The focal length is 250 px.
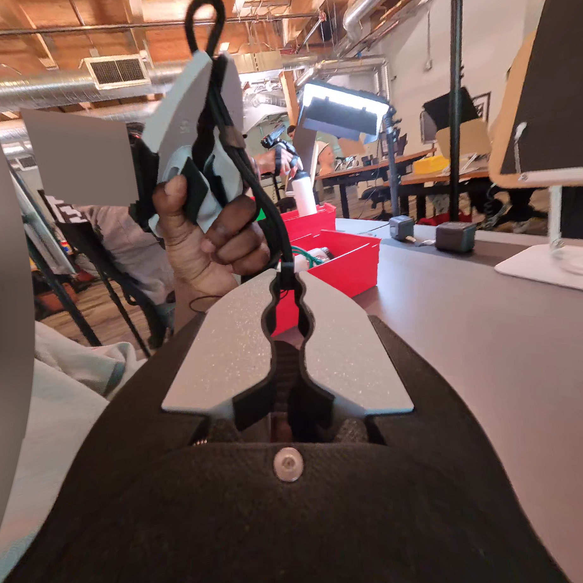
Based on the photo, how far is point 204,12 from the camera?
3623 millimetres

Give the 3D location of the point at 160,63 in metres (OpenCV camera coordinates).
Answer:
(-1.885, -3.266, 3.583)

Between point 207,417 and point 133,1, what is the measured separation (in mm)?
4602

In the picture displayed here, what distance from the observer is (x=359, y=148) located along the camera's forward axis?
2.641 metres

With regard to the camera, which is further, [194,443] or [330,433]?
[330,433]

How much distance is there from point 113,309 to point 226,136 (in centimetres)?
361.9

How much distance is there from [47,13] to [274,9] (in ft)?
10.204

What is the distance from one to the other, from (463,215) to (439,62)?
146.85 inches

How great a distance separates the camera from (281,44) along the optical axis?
4472mm

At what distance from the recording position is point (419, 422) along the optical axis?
62 millimetres

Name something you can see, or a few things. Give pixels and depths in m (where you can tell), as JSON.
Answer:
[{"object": "grey table", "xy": [461, 330], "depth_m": 0.372}, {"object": "white bottle", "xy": [303, 192], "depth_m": 0.940}, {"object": "cable", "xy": [270, 212]}, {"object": "studio light", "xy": [342, 113], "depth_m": 0.796}]

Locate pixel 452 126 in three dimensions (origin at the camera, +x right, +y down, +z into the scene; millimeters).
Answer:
(873, -900, 1391)

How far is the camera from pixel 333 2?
13.437 feet

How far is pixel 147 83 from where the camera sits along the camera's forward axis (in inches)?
140.72

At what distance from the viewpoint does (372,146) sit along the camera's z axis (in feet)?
13.749

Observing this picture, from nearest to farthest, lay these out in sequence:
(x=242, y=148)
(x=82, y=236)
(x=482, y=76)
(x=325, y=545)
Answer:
1. (x=325, y=545)
2. (x=242, y=148)
3. (x=82, y=236)
4. (x=482, y=76)

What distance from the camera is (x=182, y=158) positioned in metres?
0.153

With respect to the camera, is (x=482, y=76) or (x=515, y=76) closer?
(x=515, y=76)
